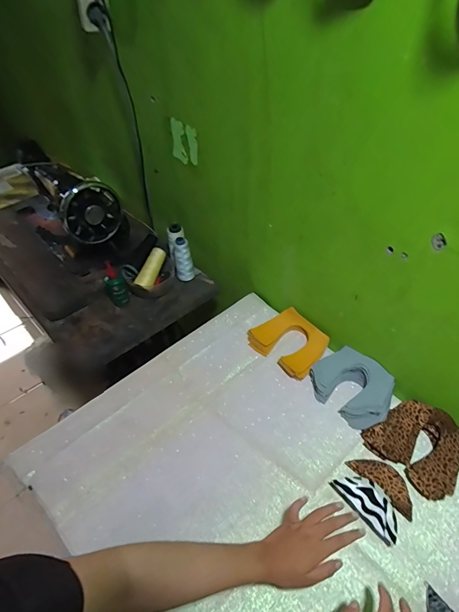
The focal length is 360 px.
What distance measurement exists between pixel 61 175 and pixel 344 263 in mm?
651

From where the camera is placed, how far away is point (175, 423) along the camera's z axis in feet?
2.253

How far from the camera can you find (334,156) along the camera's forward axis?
548mm

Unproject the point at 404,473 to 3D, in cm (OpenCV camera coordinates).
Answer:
(30.9, 29.6, 58.6)

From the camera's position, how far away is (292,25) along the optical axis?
523 millimetres

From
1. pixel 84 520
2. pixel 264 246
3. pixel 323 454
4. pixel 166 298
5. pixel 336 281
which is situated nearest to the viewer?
pixel 84 520

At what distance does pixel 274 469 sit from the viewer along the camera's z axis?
2.005ft

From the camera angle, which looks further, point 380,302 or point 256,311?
point 256,311

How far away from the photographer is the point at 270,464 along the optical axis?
617 mm

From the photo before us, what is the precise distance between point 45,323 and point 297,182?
0.633m

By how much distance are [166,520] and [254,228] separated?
602mm

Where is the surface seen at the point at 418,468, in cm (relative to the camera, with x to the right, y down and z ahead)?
(32.3, 27.7, 56.6)

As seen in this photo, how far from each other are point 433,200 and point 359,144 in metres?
0.123

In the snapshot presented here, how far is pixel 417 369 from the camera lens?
64.1 centimetres

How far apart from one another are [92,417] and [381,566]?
0.555 m

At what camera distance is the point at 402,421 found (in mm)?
629

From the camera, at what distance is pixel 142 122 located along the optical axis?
2.942 feet

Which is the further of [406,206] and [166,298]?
[166,298]

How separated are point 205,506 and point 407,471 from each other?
0.358 m

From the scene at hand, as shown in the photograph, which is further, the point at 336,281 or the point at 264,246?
the point at 264,246

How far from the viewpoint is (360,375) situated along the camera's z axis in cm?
70.9

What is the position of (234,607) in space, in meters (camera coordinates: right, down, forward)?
(0.007, 0.428, 0.465)

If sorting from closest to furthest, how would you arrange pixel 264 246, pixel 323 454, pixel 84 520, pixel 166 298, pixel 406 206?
1. pixel 406 206
2. pixel 84 520
3. pixel 323 454
4. pixel 264 246
5. pixel 166 298
